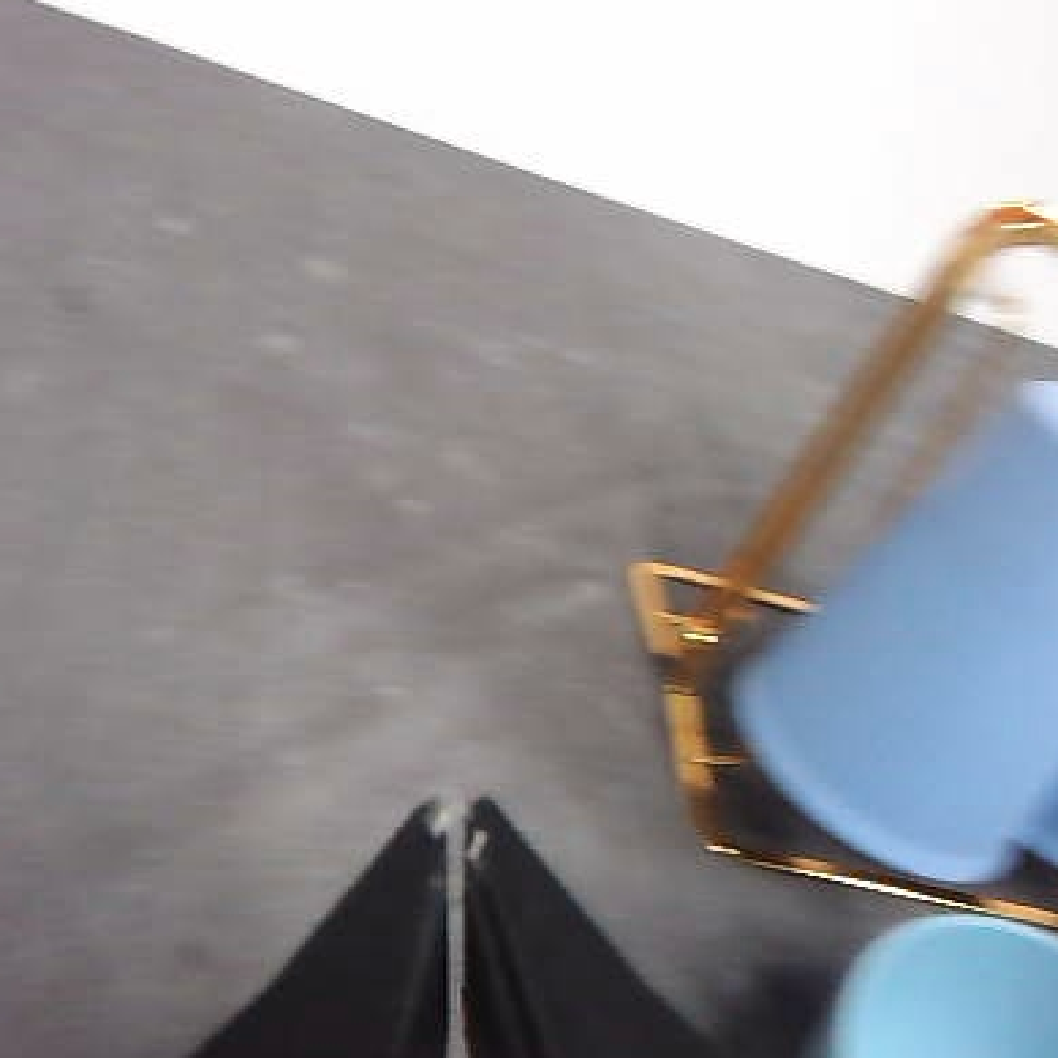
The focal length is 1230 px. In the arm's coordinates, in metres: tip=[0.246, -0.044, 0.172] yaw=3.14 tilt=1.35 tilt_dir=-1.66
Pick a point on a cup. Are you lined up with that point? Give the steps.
Cup: pixel (920, 713)
Spot straight below the gripper: below the image
Error right in the image ~ 0.143 m
Error up in the image ~ 0.139 m
Image right, in the arm's axes = (cos(yaw), sin(yaw)) = (cos(3.14), sin(3.14)) = (-1.000, 0.002)
Image up, in the arm's axes = (-sin(yaw), cos(yaw)) = (-0.002, -1.000)
Move = error right * image right + error up * image up = 0.143 * (-1.000, 0.002) + 0.139 * (-0.002, -1.000) = (-0.143, -0.139) m
Goal = tip + move = (0.246, -0.044) + (-0.143, -0.139) = (0.103, -0.183) m
Distance to move = sqrt((-0.143)**2 + (-0.139)**2) = 0.199 m
Lined up (within 0.02 m)? 0.199 >= 0.02, so no
